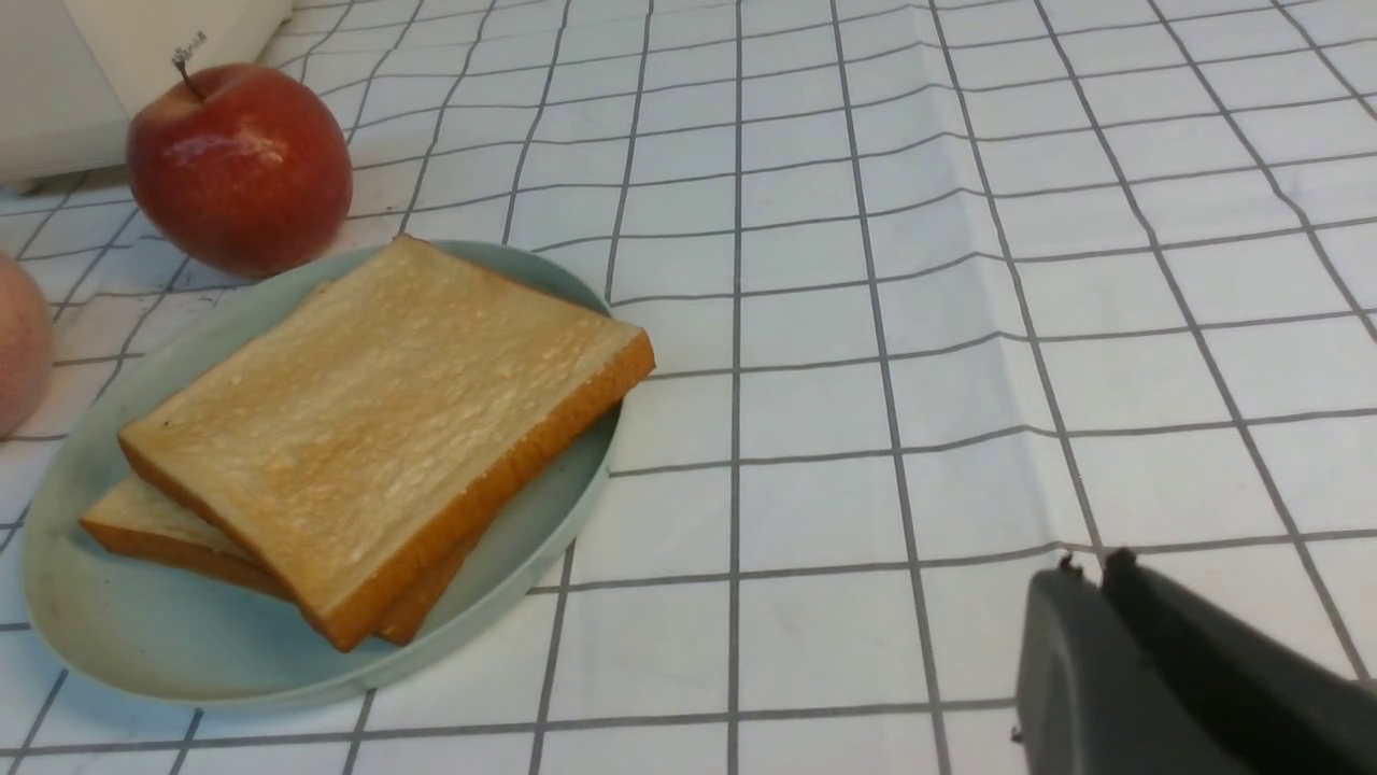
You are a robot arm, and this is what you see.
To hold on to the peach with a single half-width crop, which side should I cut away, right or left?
right
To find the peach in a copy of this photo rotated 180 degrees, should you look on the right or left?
right
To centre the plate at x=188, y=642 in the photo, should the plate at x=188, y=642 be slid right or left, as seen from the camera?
right
